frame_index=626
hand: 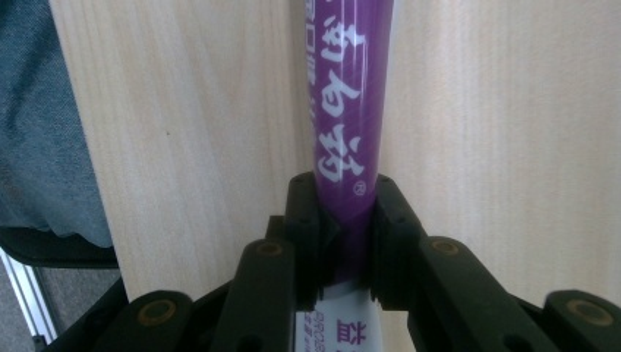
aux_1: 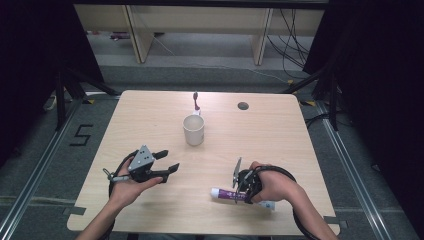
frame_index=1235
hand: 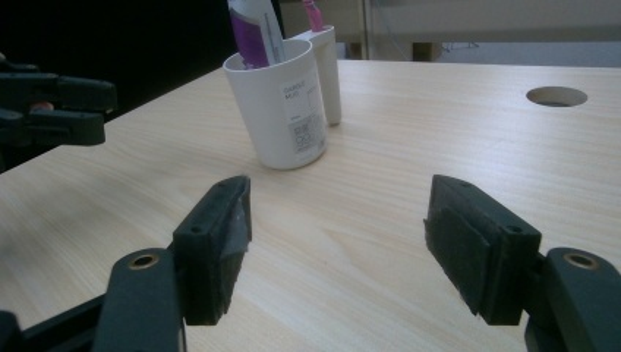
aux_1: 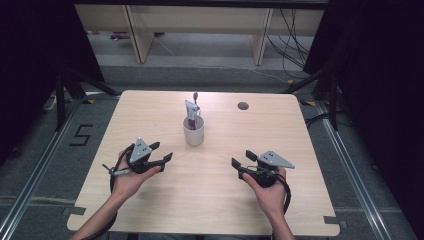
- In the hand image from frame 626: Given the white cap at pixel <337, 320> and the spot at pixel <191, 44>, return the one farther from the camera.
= spot at pixel <191, 44>
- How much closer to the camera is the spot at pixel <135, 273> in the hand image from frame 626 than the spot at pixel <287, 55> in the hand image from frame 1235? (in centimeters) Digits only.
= 15.6
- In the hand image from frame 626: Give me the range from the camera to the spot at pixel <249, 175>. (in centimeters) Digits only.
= 12.0
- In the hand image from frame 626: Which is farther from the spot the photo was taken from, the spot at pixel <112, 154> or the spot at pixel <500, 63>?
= spot at pixel <112, 154>
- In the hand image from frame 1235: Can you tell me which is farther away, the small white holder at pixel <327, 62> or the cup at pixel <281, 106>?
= small white holder
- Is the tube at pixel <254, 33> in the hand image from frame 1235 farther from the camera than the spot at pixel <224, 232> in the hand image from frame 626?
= Yes.
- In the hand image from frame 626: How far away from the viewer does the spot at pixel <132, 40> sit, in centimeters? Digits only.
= 11.1
